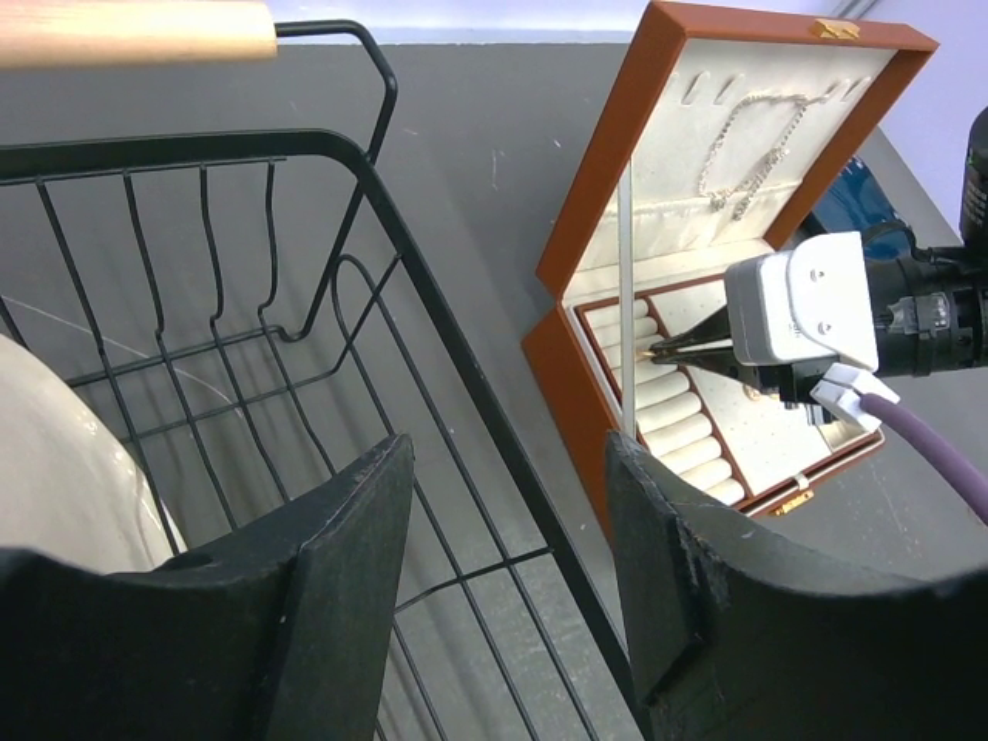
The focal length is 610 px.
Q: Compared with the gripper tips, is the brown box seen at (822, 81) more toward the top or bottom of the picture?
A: The brown box seen at (822, 81) is closer to the top edge than the gripper tips.
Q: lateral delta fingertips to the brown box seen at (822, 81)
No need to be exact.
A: 19 cm right, roughly.
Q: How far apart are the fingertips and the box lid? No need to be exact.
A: Close to 28 cm.
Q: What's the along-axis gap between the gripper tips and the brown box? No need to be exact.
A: 29 cm in the pointing direction.
